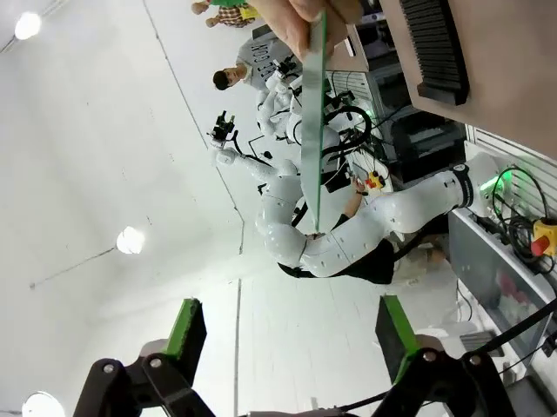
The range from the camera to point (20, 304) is 328 centimetres.
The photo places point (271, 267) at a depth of 430 centimetres.
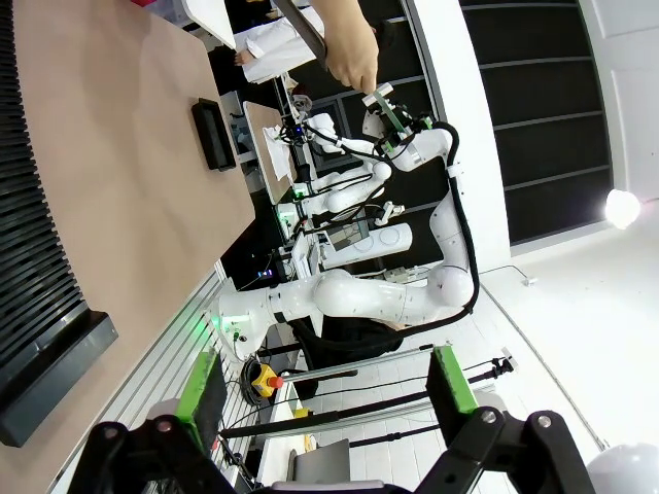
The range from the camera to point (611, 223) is 474 centimetres.
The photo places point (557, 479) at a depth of 8 centimetres.
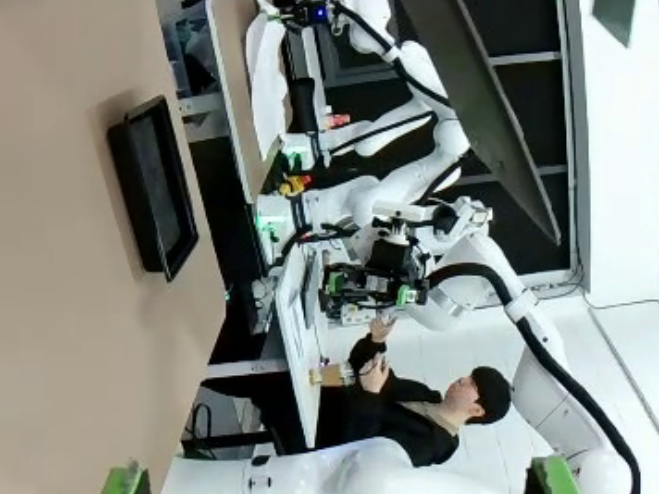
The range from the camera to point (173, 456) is 70 centimetres.
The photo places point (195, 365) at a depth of 84 centimetres.
